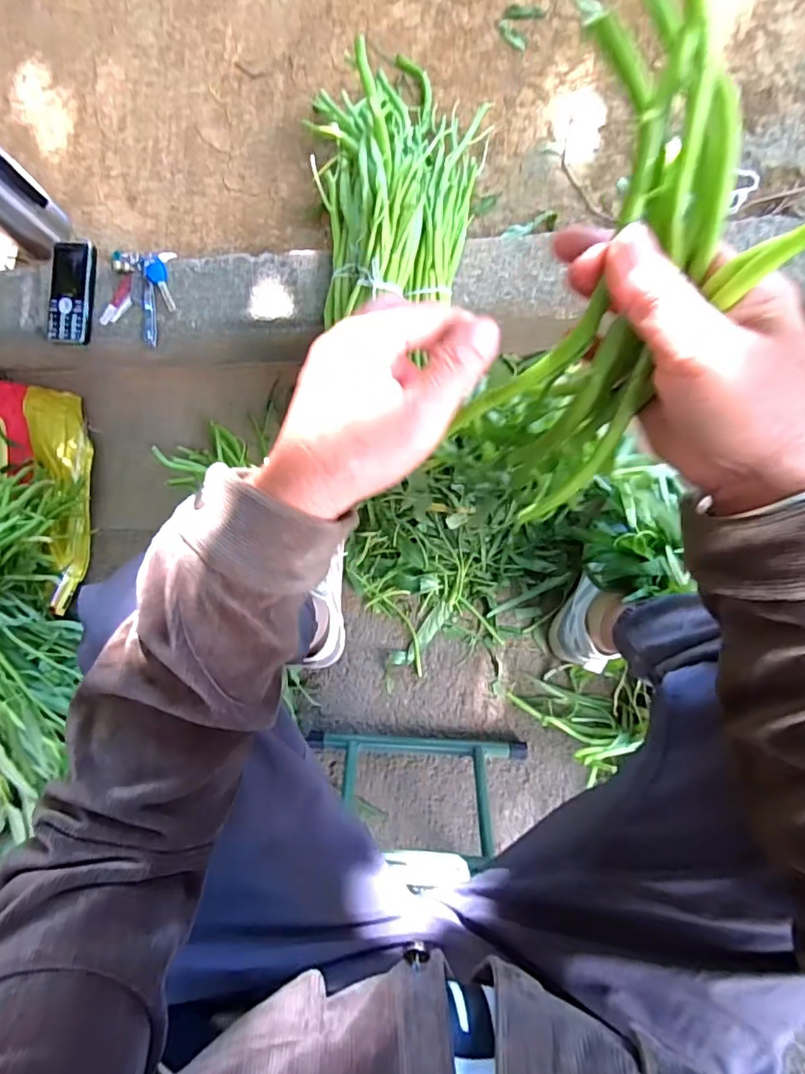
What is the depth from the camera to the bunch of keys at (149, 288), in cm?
65.7
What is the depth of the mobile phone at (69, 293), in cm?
66.7
